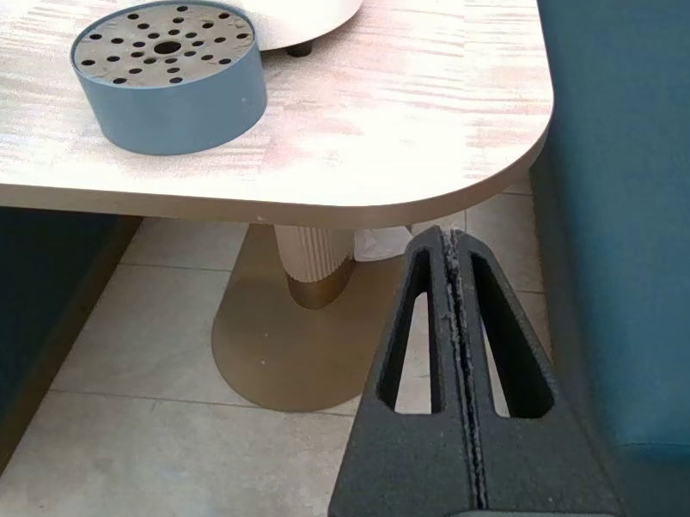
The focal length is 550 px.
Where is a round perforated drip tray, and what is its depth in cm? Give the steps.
Pixel: (165, 45)
Opposite edges: (73, 58), (252, 30)
Apparent span = sqrt((252 - 73)^2 + (58 - 30)^2) = 181 px
Real span ≈ 11.8 cm
Distance = focal length * real span / apparent span = 550 * 11.8 / 181 = 35.9 cm
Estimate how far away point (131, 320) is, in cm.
116.8
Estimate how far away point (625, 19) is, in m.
1.140
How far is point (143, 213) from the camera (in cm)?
35.3
